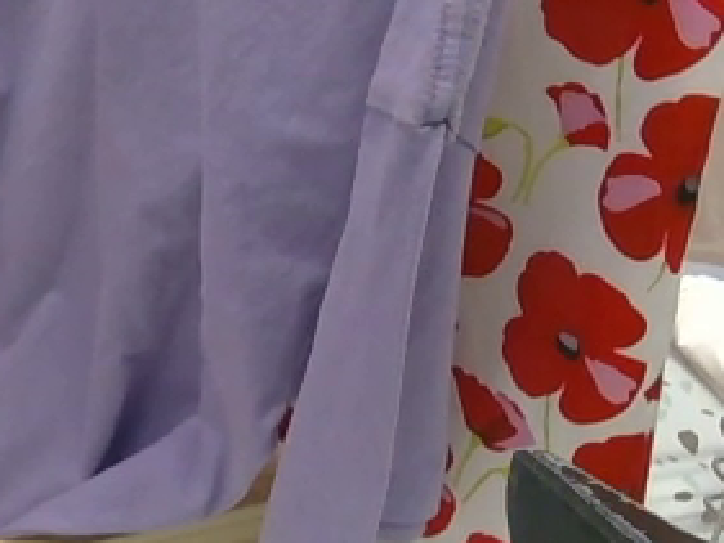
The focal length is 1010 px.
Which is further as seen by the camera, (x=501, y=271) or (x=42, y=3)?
(x=42, y=3)

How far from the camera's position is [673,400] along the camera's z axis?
0.711 metres

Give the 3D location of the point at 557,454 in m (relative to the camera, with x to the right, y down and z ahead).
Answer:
(0.072, 0.068, 0.378)

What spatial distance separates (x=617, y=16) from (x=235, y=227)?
144 mm

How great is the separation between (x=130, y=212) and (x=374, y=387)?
14.5 cm

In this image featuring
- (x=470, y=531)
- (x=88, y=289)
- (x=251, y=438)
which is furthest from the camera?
(x=88, y=289)

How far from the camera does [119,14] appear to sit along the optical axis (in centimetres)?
38.9

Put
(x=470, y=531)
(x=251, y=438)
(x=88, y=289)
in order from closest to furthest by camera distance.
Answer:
1. (x=251, y=438)
2. (x=470, y=531)
3. (x=88, y=289)

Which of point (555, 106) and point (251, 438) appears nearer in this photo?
point (555, 106)

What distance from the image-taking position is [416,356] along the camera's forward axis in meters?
0.362

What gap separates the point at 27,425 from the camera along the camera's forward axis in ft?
1.474

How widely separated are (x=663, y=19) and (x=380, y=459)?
0.162 m

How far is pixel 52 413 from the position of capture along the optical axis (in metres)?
0.451

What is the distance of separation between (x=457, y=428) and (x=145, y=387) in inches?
5.45

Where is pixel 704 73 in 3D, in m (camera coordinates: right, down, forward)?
(0.104, -0.061, 0.320)

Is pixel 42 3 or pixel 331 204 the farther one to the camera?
pixel 42 3

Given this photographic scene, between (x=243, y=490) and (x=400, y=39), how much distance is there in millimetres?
208

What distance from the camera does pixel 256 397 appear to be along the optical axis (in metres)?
0.377

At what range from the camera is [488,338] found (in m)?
0.400

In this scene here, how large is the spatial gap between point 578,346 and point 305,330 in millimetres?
98

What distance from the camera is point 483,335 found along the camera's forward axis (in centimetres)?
40.2

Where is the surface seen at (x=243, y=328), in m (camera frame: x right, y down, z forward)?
(-0.044, 0.021, 0.369)

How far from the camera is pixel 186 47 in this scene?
0.373 metres
